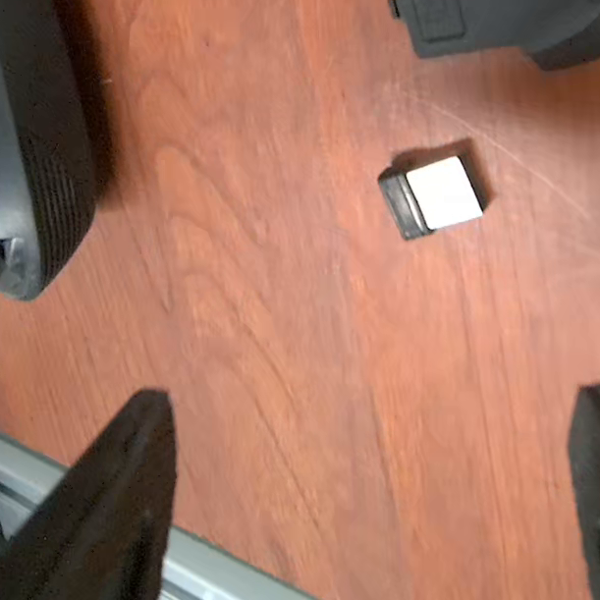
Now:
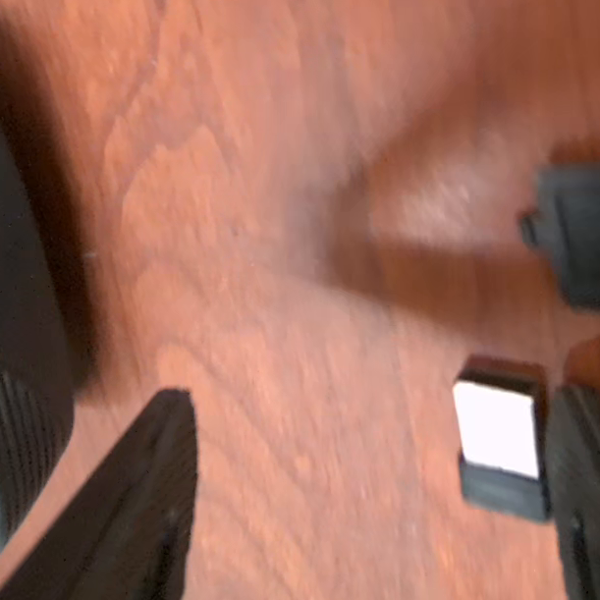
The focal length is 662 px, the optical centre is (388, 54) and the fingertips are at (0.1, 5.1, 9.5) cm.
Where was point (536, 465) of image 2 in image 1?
[412, 192]
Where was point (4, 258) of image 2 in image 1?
[45, 62]
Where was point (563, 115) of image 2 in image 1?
out of view
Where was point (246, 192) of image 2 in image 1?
[214, 10]
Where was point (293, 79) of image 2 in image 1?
out of view
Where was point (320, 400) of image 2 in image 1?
[270, 171]
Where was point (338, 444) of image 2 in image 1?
[283, 206]
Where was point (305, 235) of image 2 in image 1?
[254, 38]
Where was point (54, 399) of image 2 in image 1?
[81, 183]
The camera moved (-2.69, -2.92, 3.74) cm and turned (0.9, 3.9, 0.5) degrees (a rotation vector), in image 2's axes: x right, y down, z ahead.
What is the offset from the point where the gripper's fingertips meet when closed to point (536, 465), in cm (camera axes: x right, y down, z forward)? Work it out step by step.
Match in image 1: (412, 192)
Lens distortion: small
Corrected for the turn = (412, 192) rotated by (-0.9, -3.9, -0.5) degrees = (368, 203)
Shift in y = 203 - 465 = -262 px
Pixels from centre = 203 - 54 = 149 px
Depth = (focal length · move down - pixels from centre · move ahead) / shift = (662 · (-2.92) - 149 · 3.74) / (-262) = (-1933.04 - 557.26) / (-262) = -2490.3 / (-262) = 9.5 cm
Right of the camera ≈ 2.1 cm
Down from the camera ≈ 5.5 cm
Offset = (right, down, depth) - fingertips = (2.1, 5.5, 9.5) - (0.1, 5.1, 9.5) = (2.0, 0.4, 0.0) cm
If I closed now, would that point be between the fingertips? maybe
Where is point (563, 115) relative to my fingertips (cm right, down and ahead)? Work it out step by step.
Match in image 1: out of view, so can't triangulate
Estimated depth ≈ 8.6 cm
Right of the camera = (x - centre x) · depth / focal length = (563 - 388) · 8.6 / 662 = 2.3 cm
Down from the camera = (y - centre y) · depth / focal length = (115 - 54) · 8.6 / 662 = 0.8 cm
Offset = (right, down, depth) - fingertips = (2.3, 0.8, 8.6) - (0.1, 5.1, 9.5) = (2.2, -4.3, -0.9) cm
If I closed now, would that point be between the fingertips? no
